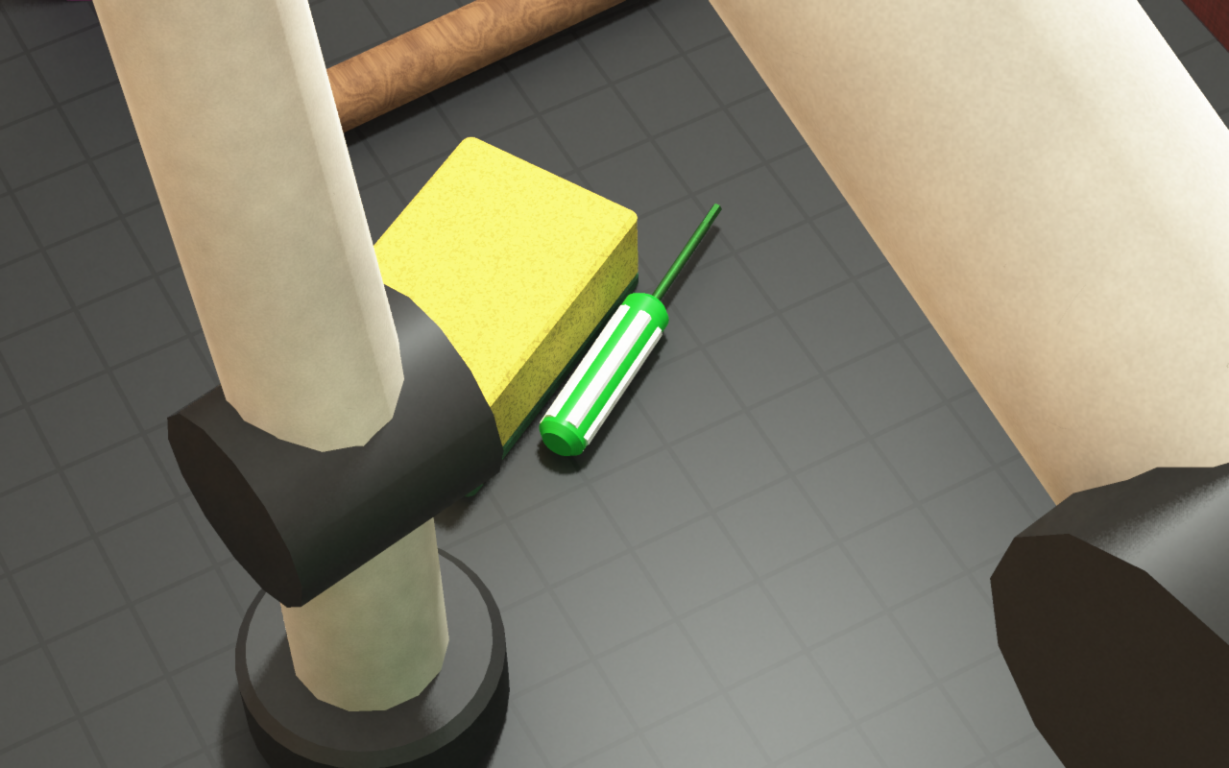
Depth to the point at (210, 519), please. Measure in centimetres.
87.2 cm
Measure the point at (702, 130) to the screwdriver at (613, 361), straight line. Measure in centimetres.
12.9 cm
How far away from the viewer does the screwdriver at (613, 361) sit, in centimetres?
103.3 cm
What's the z-distance of the point at (884, 39) from the camera, in centimetres?
41.3 cm
